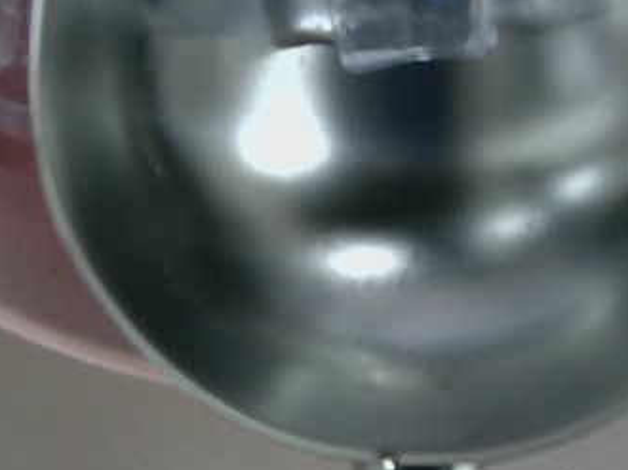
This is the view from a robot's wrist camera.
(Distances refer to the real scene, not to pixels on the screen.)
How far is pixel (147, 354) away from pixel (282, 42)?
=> 0.047 metres
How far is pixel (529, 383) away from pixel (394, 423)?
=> 0.019 metres
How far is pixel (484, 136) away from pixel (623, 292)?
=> 0.028 metres
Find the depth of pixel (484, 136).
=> 0.121 metres
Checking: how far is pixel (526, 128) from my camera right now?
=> 0.120 metres
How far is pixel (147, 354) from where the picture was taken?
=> 0.114 metres
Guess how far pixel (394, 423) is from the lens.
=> 0.109 metres
